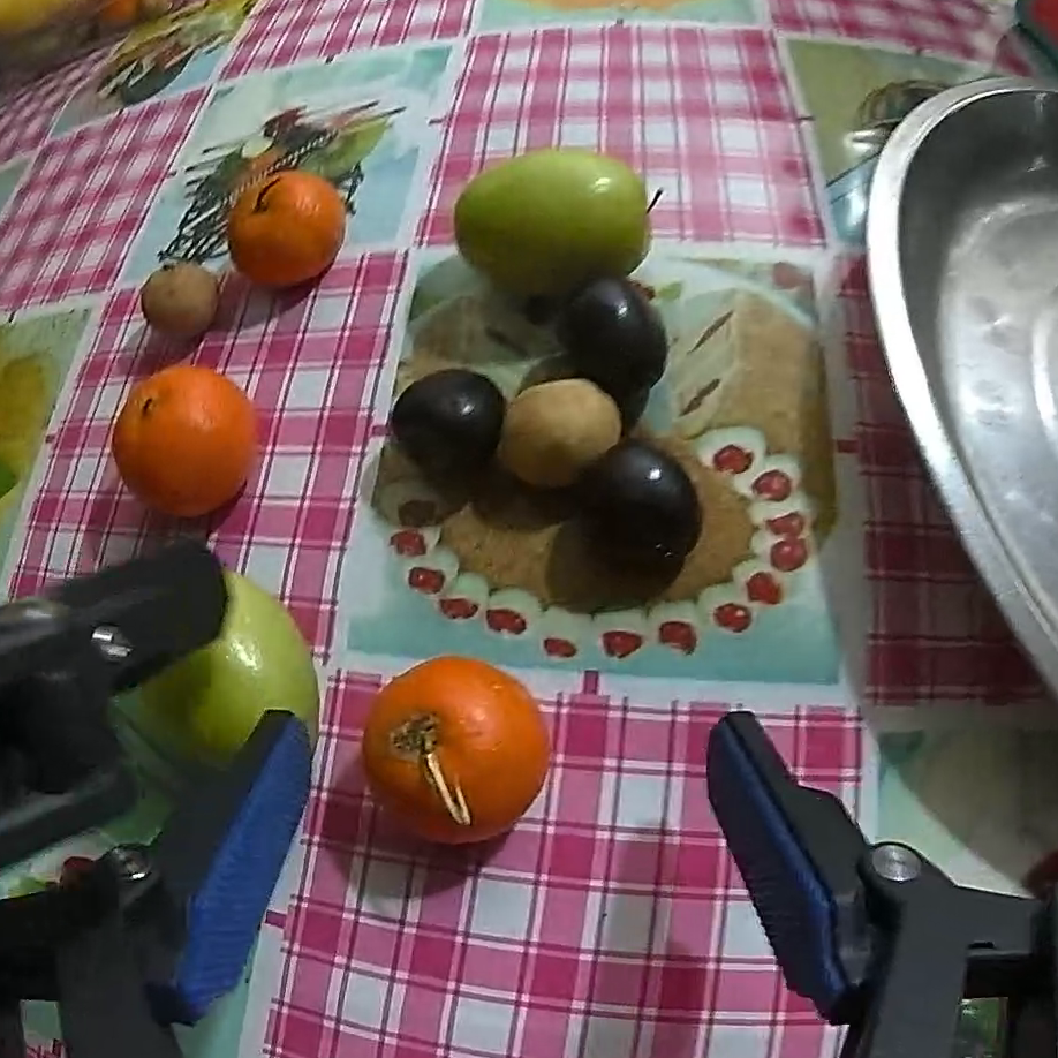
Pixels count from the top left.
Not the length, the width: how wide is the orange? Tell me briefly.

I'd estimate 3.6 cm.

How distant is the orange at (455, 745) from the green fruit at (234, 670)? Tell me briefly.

I get 4.7 cm.

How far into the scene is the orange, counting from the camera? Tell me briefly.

Its depth is about 12.1 cm.

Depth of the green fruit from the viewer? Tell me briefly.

Depth: 13.2 cm.

